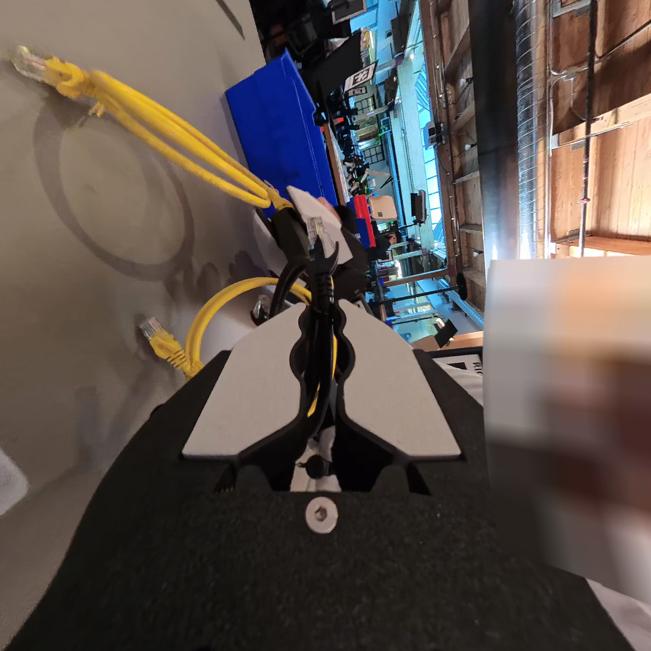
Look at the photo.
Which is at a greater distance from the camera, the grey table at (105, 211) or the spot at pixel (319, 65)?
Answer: the spot at pixel (319, 65)
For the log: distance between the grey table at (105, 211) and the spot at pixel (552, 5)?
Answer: around 4.751 m
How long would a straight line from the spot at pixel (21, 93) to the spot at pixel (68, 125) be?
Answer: around 0.022 m
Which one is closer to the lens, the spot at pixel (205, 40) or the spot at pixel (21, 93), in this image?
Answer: the spot at pixel (21, 93)
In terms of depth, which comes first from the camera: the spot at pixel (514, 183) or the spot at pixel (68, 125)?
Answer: the spot at pixel (68, 125)
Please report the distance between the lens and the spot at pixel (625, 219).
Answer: around 2.951 m
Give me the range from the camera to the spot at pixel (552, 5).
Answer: around 2.761 m
